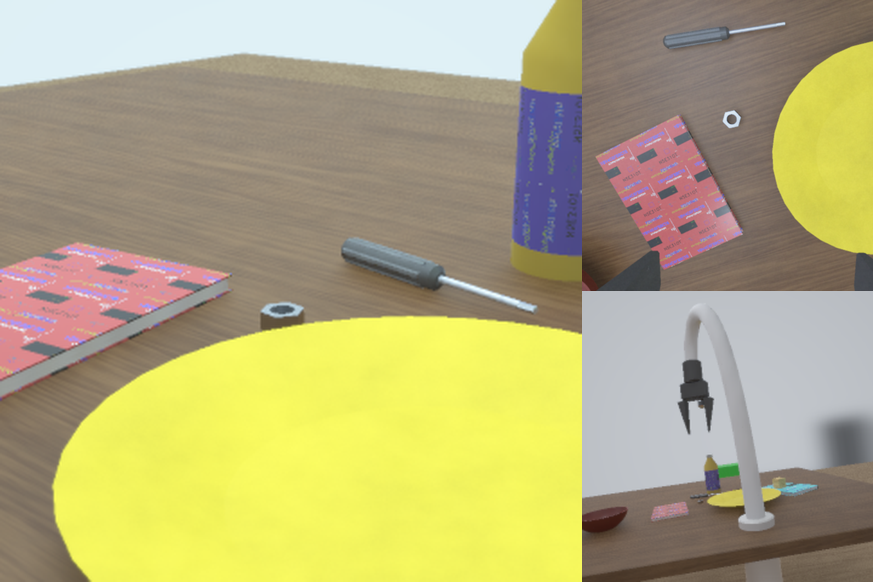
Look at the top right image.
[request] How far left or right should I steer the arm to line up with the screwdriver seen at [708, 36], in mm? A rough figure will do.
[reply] left 59mm
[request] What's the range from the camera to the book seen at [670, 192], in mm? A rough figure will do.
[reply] roughly 377mm
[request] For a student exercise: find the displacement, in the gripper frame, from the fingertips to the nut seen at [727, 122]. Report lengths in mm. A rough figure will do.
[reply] left 40mm, up 30mm and forward 255mm
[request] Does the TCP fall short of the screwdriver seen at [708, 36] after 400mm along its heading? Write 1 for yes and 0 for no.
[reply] 0
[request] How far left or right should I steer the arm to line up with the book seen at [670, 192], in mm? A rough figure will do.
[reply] left 114mm
